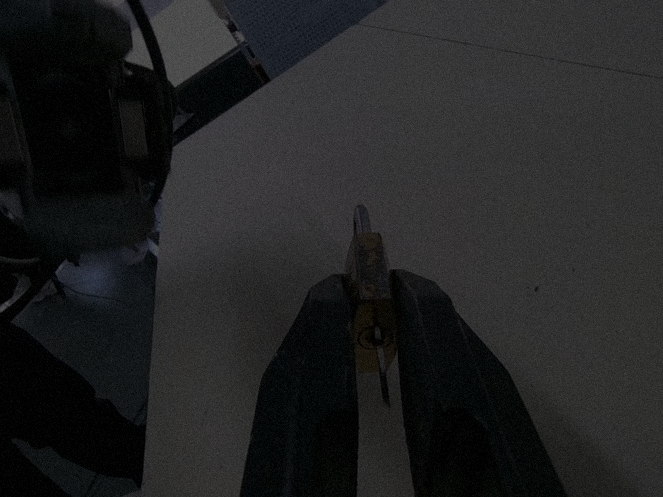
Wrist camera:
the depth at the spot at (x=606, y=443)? 136 mm
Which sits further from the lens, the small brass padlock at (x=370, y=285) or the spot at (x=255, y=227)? the spot at (x=255, y=227)
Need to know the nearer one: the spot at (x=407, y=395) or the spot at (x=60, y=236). the spot at (x=407, y=395)
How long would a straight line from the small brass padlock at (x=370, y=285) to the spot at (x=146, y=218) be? 91 mm
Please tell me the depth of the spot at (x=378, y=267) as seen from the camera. 93 mm
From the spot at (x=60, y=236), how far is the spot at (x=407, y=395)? 118 mm
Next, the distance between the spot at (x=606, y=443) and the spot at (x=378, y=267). 112 mm
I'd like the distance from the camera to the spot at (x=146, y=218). 142 mm
